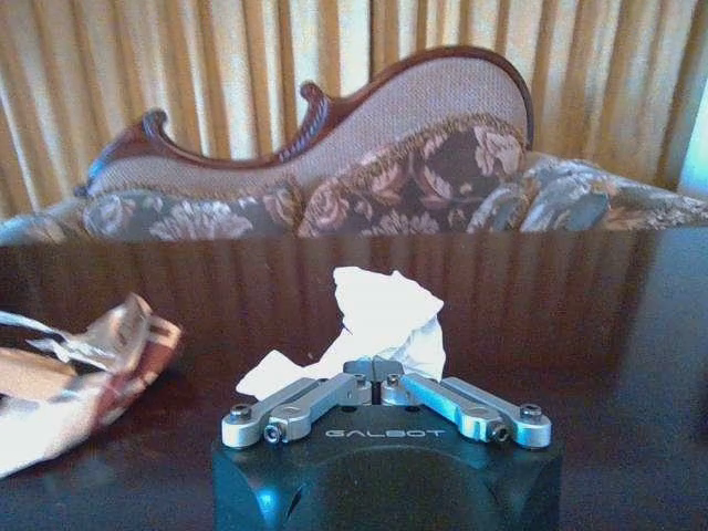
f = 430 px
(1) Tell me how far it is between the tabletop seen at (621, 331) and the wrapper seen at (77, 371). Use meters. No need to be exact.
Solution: 0.35
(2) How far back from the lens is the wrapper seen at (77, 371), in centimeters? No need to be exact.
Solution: 24
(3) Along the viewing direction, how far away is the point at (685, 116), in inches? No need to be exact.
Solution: 82
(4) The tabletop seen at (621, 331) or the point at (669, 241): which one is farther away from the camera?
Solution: point at (669, 241)
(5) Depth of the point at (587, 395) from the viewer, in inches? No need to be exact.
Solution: 10
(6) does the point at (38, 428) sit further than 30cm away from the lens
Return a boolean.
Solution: False
